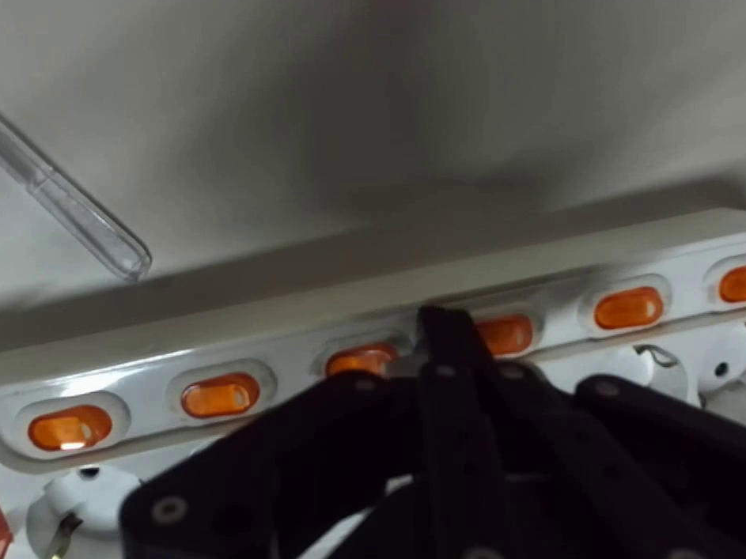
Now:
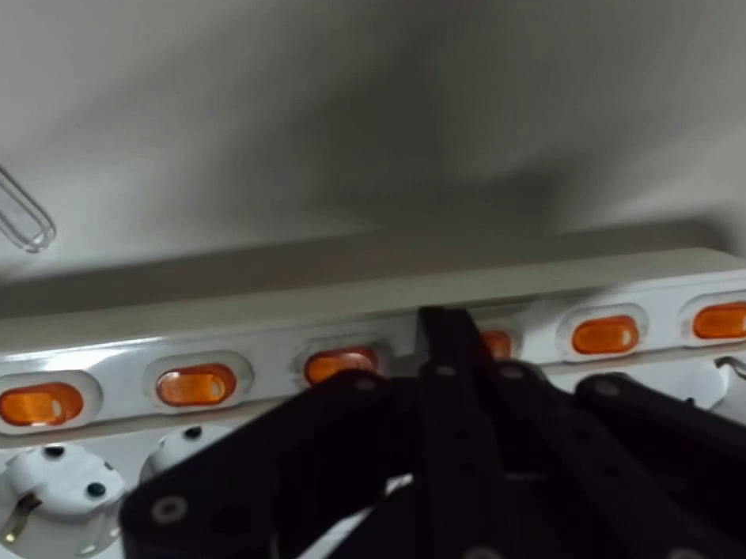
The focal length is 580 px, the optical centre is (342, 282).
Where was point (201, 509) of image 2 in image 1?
on the gripper
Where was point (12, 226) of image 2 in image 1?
[110, 256]
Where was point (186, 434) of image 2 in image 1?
hidden
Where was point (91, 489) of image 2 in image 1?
hidden
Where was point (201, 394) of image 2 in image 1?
moved
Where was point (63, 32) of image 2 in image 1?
[148, 67]
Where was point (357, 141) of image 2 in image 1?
[433, 144]
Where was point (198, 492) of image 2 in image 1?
on the gripper
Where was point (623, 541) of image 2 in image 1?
on the gripper
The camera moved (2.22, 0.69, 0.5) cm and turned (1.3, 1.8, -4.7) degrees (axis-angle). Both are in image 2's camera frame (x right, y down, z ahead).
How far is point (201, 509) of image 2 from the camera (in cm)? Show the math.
In image 1: it moves with the camera, so can't triangulate
Depth ~ 8.5 cm
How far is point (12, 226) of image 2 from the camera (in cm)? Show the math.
In image 1: (110, 256)
Lens distortion: small
Without the rotation = (110, 256) rotated by (-1.3, -1.8, 4.7) degrees = (91, 249)
Disparity in x = 91 - 12 = 79 px
Pixels from centre = 91 - 342 = -251 px
Depth = (focal length * move right - pixels from centre * move ahead) / disparity = (580 * 2.22 - (-251) * 0.5) / 79 = (1287.6 - (-125.5)) / 79 = 1413.1 / 79 = 17.9 cm
